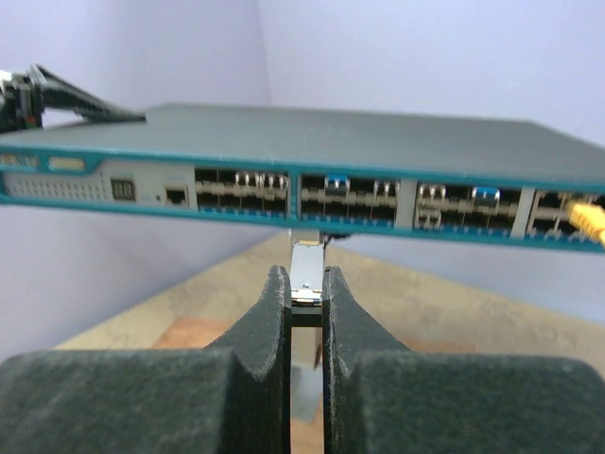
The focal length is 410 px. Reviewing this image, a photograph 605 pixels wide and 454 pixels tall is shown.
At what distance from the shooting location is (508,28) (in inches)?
20.64

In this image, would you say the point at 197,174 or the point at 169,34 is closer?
the point at 197,174

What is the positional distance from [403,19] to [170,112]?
0.390 m

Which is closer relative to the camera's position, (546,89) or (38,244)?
(546,89)

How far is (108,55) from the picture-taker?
0.631m

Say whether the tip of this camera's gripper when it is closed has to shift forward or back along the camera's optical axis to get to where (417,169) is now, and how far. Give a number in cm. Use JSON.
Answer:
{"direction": "forward", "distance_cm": 8.1}

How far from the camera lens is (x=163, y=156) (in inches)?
9.84

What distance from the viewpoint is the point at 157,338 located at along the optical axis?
0.627m

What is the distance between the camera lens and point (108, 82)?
0.641 meters

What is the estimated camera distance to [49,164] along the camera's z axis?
0.263 meters

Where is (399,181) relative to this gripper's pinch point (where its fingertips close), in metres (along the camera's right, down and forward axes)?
(0.053, -0.054, 0.084)

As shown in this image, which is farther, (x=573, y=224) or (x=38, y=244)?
(x=38, y=244)

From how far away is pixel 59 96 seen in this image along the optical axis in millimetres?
329

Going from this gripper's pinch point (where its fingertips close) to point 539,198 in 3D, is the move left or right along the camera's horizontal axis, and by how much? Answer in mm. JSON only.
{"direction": "right", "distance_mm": 130}

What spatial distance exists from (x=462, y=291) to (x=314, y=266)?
55.4 centimetres

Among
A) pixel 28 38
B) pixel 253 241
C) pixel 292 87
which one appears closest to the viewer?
pixel 28 38

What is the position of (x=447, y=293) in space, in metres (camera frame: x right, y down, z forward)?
(0.229, 0.105, 0.638)

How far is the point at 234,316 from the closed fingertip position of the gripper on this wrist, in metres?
0.531

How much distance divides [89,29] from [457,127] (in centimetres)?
54.3

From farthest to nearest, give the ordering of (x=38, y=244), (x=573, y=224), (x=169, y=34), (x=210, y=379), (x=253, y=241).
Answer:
(x=253, y=241) → (x=169, y=34) → (x=38, y=244) → (x=573, y=224) → (x=210, y=379)

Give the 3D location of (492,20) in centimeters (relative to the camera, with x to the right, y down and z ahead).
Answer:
(25.1, -27.2, 53.3)

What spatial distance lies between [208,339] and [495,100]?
527 millimetres

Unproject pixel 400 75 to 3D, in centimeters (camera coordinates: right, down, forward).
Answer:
(15.7, -24.2, 65.2)

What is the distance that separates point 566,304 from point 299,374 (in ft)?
1.316

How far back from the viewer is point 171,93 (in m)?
0.716

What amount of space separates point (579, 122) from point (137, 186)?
0.522m

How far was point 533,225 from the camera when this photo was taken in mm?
231
